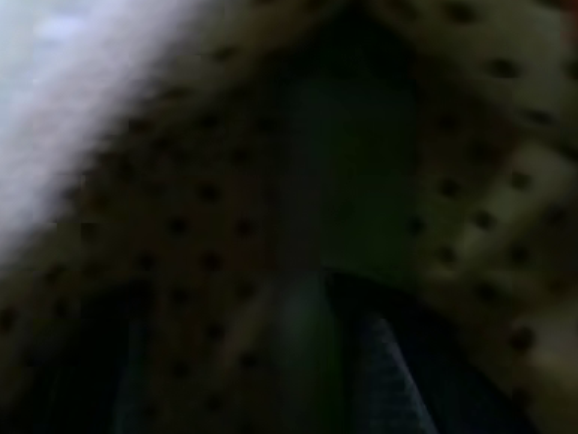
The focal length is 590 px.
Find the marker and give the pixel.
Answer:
(351, 187)

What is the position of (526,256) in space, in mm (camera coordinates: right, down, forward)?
(33, 6, 87)

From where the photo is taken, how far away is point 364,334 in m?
0.079

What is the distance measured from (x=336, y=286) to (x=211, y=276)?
0.069 feet

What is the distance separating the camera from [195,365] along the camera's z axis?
9.3 centimetres

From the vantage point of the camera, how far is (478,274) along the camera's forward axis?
0.091 meters

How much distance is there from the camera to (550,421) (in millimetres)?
72

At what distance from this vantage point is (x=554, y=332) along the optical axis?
81 millimetres

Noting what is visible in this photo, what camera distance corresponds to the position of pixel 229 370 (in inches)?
3.70

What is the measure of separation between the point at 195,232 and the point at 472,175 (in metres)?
0.044

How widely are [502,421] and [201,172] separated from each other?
2.24 inches

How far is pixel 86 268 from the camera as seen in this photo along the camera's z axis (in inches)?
2.87

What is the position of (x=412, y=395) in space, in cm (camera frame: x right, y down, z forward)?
(1.4, 2.0, 6.8)

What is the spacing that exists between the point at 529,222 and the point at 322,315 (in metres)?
0.032

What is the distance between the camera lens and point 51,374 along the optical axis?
64 millimetres
